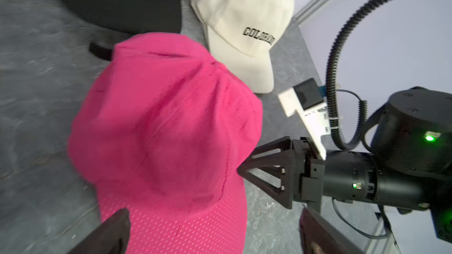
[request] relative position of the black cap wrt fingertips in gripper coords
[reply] Left: 11.1cm, up: 11.8cm, forward: 21.2cm
